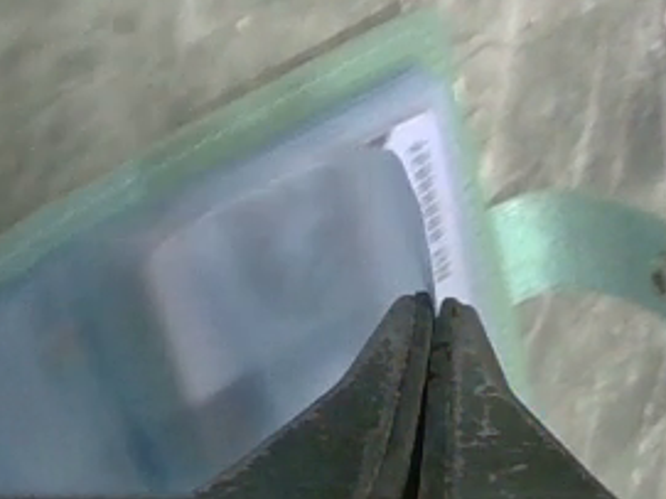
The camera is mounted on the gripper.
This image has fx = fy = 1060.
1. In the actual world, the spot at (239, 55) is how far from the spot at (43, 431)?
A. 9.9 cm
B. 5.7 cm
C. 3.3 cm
B
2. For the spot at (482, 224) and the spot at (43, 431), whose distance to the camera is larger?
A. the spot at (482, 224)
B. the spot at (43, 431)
A
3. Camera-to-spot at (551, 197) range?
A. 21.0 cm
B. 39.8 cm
A
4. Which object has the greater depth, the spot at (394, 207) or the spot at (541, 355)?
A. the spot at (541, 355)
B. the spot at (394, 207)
A
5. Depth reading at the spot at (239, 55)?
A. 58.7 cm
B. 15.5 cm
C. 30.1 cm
B
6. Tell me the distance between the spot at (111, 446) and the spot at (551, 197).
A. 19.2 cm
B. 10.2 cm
B
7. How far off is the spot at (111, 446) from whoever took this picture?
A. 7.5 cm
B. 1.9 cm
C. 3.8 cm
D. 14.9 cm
D
